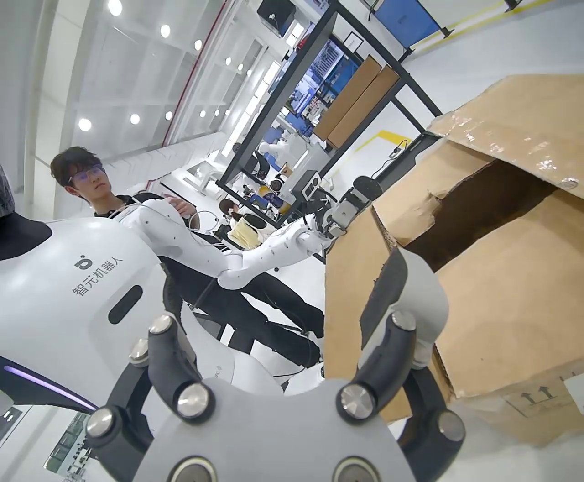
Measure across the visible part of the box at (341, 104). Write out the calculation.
Physical size ≈ 31.9 cm
Edges: (317, 135), (375, 61)
Size in the image = √((375 − 317)² + (135 − 61)²) = 94 px
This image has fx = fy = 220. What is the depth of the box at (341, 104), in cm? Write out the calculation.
Depth = focal length × physical size / size in the image = 220 × 31.9 / 94 = 74.7 cm
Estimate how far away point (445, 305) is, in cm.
7.8
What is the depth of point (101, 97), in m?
3.157
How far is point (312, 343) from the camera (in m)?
1.129
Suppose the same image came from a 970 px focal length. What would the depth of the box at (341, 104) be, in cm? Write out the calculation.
Depth = focal length × physical size / size in the image = 970 × 31.9 / 94 = 329.2 cm
